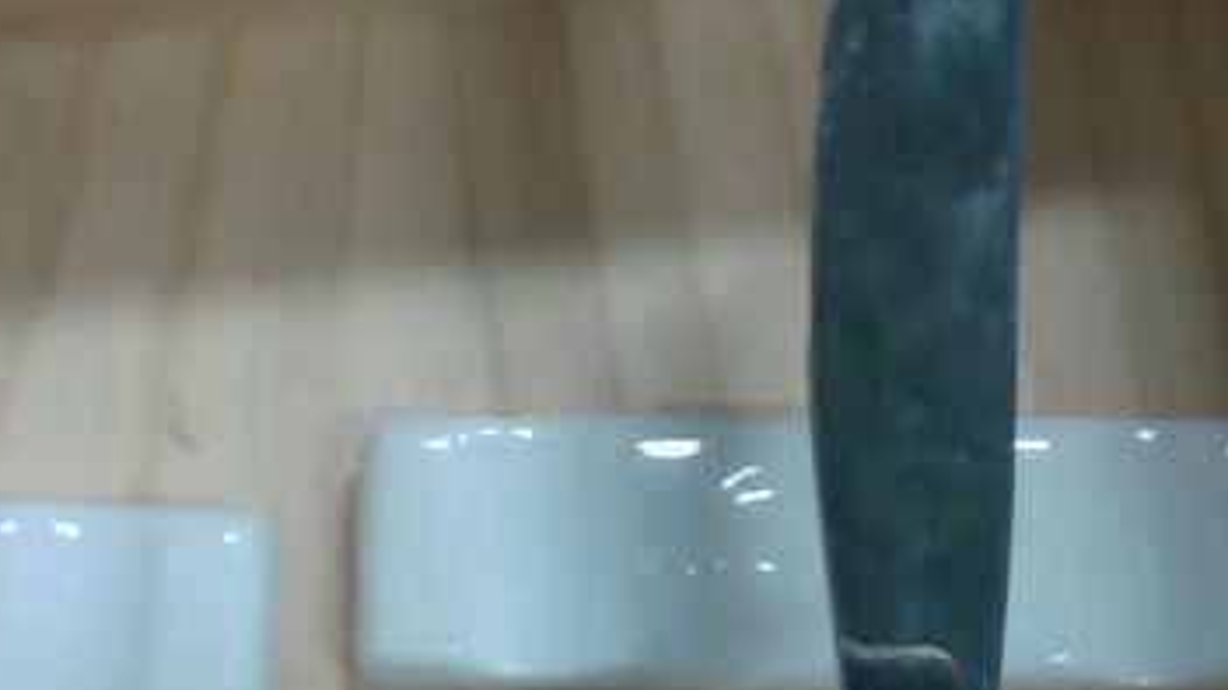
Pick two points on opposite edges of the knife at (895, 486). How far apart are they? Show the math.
Real size ~ 1.5 cm
Edges: (818, 485), (1007, 489)
Size in pixels = sqrt((1007 - 818)**2 + (489 - 485)**2) = 189 px
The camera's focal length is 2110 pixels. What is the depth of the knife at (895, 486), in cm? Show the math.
Distance = focal length * real size / size in pixels = 2110 * 1.5 / 189 = 16.7 cm
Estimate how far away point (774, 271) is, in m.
0.278
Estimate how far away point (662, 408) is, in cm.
27.3
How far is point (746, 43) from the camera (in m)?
0.285
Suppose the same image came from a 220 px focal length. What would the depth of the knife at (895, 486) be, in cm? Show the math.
Distance = focal length * real size / size in pixels = 220 * 1.5 / 189 = 1.7 cm
